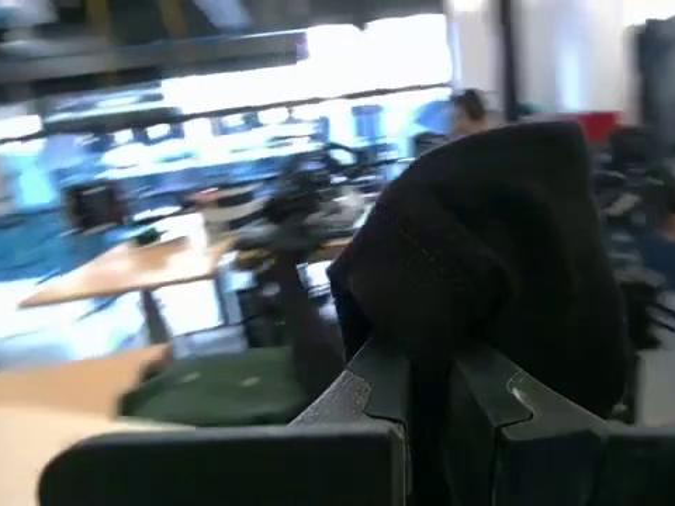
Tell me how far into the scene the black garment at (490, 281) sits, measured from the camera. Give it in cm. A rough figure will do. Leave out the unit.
9

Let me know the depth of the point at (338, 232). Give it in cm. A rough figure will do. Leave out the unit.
77

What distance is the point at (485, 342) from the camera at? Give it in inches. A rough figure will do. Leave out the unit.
4

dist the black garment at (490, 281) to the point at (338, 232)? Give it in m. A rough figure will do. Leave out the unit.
0.68

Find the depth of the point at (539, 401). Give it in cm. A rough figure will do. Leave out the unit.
6

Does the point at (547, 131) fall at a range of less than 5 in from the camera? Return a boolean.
True

